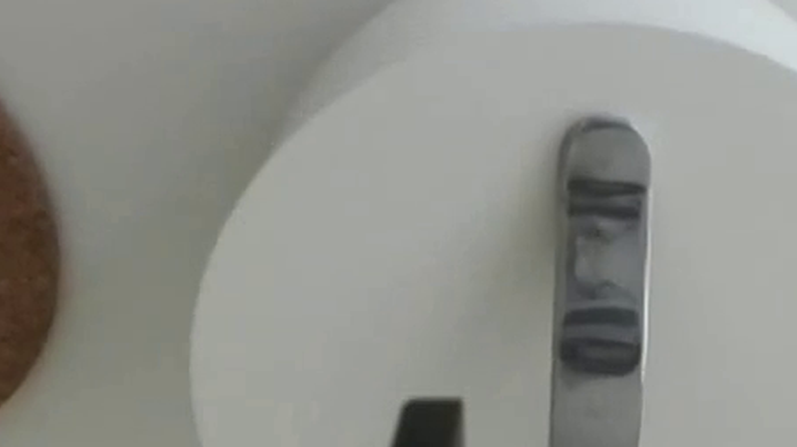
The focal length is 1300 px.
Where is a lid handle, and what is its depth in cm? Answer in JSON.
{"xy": [596, 400], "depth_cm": 30.1}
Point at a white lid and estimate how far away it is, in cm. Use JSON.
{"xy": [771, 267], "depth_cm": 31.9}
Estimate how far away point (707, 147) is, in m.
0.303
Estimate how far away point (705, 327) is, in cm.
32.6
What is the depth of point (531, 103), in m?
0.297
